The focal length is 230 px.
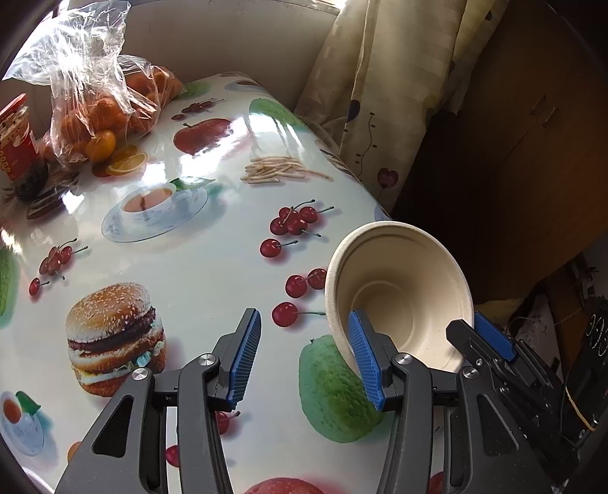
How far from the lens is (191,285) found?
6.34 inches

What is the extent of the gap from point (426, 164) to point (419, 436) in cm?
87.6

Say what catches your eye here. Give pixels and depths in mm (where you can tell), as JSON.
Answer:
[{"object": "red-labelled jar", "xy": [15, 140]}, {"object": "fruit-and-burger printed tablecloth", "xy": [213, 258], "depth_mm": 177}, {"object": "cream curtain", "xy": [380, 94], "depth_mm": 307}, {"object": "beige paper bowl", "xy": [398, 288], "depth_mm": 197}]

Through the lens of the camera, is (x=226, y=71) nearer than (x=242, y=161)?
No

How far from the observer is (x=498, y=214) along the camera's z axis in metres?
0.555

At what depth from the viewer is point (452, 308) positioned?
0.537ft

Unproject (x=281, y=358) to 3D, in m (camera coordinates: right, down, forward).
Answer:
(-0.015, 0.074, 0.154)

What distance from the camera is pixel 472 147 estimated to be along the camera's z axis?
55.4cm

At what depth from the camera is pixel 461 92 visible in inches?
19.24

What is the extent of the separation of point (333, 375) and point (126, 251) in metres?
0.193

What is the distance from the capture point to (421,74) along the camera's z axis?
10.18 inches

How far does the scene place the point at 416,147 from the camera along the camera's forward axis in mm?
362

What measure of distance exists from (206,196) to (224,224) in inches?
1.50

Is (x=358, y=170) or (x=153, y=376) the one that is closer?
(x=153, y=376)

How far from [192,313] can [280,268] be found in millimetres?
78

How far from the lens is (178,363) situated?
0.131 meters

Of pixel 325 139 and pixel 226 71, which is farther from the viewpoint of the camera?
pixel 325 139

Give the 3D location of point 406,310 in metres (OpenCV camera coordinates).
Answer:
(0.095, 0.050, 0.193)
